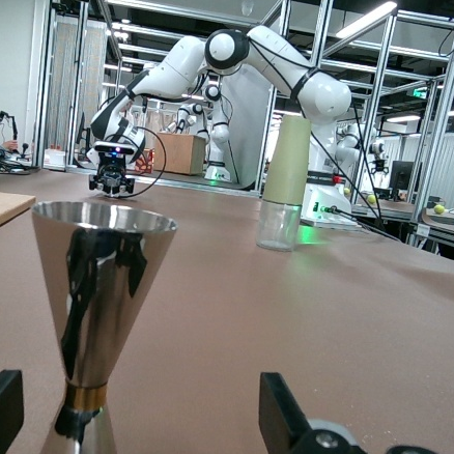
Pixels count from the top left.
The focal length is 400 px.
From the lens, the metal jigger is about 118 mm away.
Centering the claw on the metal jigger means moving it 8 mm to the left and 59 mm up.
